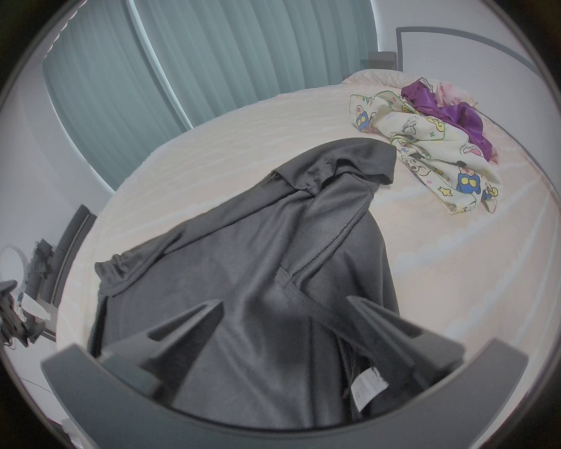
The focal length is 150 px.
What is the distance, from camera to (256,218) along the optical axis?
17.6cm

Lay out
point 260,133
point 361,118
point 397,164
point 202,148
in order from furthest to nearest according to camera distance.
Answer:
point 202,148 > point 260,133 > point 361,118 > point 397,164

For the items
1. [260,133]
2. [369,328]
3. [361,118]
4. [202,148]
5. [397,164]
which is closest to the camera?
[369,328]

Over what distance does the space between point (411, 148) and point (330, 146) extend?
0.15 meters

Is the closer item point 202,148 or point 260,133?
point 260,133

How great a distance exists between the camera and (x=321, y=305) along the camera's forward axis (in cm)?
10.7

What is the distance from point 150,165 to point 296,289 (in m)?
0.92

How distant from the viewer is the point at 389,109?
0.19 meters

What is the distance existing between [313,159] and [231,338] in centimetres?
20.3

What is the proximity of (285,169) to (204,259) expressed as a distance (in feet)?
0.47

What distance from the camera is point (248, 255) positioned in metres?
0.15

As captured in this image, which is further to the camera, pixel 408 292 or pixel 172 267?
pixel 172 267

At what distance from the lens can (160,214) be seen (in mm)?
264

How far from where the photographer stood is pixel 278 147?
0.29 metres

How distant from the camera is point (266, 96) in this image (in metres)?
1.02

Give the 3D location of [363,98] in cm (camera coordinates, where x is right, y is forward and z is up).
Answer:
(15.5, 20.7, 23.5)

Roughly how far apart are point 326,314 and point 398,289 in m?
0.07

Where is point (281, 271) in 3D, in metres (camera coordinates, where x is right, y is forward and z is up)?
(0.001, 0.133, -0.042)

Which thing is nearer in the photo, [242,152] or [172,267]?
[172,267]

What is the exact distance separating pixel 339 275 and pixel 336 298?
0.02 meters

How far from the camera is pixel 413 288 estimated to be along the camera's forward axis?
0.10m

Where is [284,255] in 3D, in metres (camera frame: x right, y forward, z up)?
(0.004, 0.141, -0.029)

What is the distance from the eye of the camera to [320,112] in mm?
387
